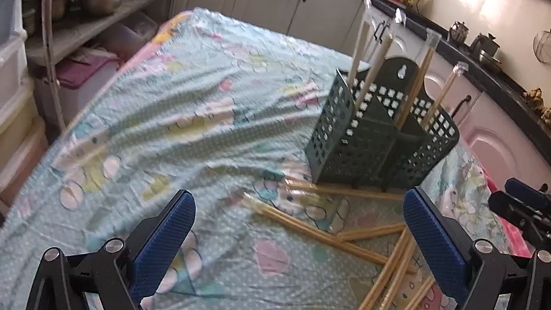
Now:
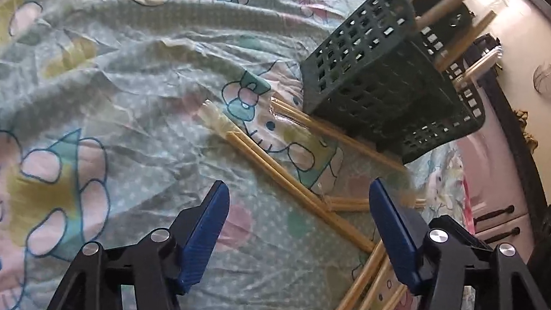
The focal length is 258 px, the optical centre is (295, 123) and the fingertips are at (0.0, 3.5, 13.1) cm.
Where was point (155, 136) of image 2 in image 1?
[219, 220]
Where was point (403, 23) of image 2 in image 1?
[349, 106]
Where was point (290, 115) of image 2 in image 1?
[302, 188]
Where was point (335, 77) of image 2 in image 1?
[323, 154]
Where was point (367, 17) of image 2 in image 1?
[331, 108]
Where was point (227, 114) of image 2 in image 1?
[259, 199]
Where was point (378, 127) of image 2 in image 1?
[372, 174]
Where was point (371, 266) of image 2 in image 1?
[386, 273]
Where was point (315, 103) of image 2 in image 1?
[318, 175]
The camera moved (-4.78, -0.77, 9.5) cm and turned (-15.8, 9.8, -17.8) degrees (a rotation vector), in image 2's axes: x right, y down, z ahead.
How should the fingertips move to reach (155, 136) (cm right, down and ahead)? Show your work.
Match in image 1: (219, 220)
Lens distortion: too large to triangulate
Depth by eye ≈ 12.2 cm
Right of the camera ≈ -7.4 cm
Down from the camera ≈ 0.7 cm
From the fingertips = (right, down, depth) - fingertips = (-7.4, 0.7, 12.2) - (0.0, 3.5, 13.1) = (-7.4, -2.8, -0.9) cm
Is that point where the fingertips would close? no
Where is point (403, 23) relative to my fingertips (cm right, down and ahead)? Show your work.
Match in image 1: (349, 106)
Lens distortion: too large to triangulate
Depth by eye ≈ 15.0 cm
Right of the camera ≈ 7.2 cm
Down from the camera ≈ -6.6 cm
From the fingertips = (right, down, depth) - fingertips = (7.2, -6.6, 15.0) - (0.0, 3.5, 13.1) = (7.2, -10.1, 1.9) cm
Is that point where the fingertips would close? no
